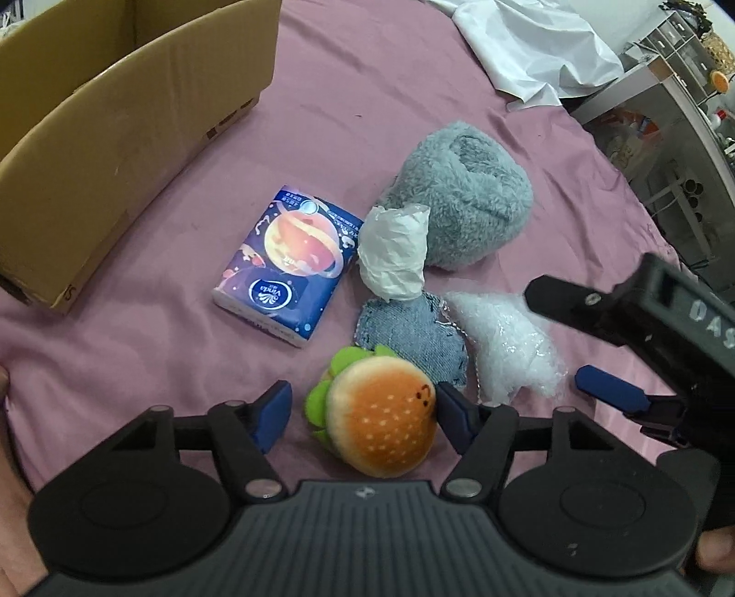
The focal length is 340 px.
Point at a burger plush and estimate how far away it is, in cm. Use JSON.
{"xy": [373, 402], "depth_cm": 11.4}
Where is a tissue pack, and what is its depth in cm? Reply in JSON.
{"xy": [281, 276], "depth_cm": 14.8}
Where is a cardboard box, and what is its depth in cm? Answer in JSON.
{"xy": [113, 92], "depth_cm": 7.9}
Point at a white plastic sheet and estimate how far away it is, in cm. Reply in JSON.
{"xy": [537, 50], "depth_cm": 44.7}
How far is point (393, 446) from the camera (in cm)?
11.1
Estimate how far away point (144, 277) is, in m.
0.144
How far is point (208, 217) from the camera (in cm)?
16.5
